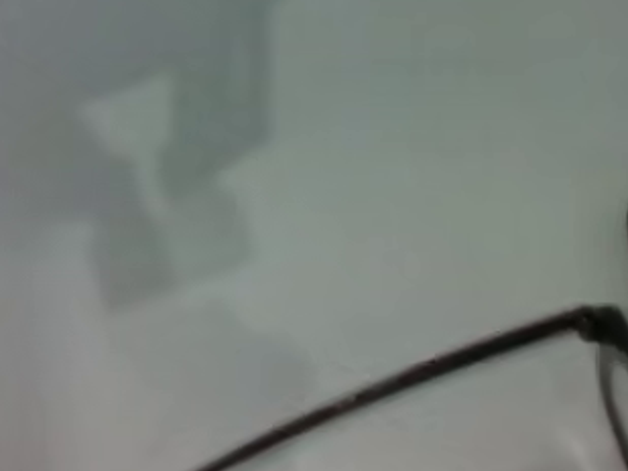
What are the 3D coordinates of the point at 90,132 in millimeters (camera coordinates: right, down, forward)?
(-53, -25, 297)

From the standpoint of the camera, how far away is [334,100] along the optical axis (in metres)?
0.298

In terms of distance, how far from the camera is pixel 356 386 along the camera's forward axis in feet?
0.926

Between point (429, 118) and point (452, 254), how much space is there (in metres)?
0.034

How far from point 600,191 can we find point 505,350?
45 millimetres

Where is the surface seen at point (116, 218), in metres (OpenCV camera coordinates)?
(-0.046, -0.004, 0.292)

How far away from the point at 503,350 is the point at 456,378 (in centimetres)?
1.3

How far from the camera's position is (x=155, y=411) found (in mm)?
282

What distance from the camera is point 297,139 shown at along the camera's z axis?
296 mm

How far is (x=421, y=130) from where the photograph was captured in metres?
0.295

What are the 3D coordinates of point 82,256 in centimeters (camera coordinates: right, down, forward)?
(-5.3, 0.5, 29.0)

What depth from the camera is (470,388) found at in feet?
0.921

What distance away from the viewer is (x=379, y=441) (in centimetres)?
27.9

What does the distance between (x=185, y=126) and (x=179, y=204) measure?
0.063ft

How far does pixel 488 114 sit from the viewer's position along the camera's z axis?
29.6 centimetres

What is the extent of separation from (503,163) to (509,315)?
0.037 m

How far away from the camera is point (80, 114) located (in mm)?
298

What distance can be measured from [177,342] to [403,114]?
2.98 inches
